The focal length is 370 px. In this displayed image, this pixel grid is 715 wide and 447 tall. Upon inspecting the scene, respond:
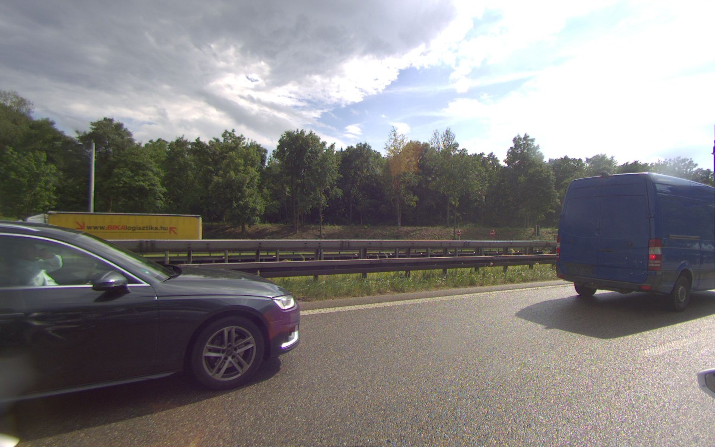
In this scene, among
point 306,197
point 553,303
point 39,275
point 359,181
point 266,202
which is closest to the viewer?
point 39,275

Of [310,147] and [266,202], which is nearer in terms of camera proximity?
[266,202]

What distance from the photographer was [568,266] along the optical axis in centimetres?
773

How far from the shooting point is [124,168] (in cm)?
4557

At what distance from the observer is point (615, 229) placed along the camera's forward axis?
6.98 m

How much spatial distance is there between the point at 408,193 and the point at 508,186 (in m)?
21.1

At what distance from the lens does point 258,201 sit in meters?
48.2

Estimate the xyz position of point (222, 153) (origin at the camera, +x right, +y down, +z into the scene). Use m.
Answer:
(-20.33, -10.32, 54.33)

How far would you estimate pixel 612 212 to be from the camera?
7.04 meters

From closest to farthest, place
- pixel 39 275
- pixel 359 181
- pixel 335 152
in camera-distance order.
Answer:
pixel 39 275
pixel 335 152
pixel 359 181

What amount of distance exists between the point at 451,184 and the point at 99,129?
1976 inches

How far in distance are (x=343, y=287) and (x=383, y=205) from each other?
6160 centimetres

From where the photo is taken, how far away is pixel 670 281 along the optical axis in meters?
7.12

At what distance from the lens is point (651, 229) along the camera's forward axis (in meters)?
6.72

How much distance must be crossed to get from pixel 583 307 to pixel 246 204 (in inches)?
1707

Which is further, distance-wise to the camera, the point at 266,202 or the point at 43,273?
the point at 266,202

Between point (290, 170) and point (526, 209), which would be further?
point (526, 209)

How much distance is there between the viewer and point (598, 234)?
7.23 meters

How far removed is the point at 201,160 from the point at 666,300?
56.8 meters

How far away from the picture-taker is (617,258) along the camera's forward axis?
22.8ft

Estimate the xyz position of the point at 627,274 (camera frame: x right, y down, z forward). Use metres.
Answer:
(4.95, 0.86, 6.80)

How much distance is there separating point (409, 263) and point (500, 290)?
2.22 meters

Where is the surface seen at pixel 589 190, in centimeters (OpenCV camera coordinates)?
(466, -69, 744)
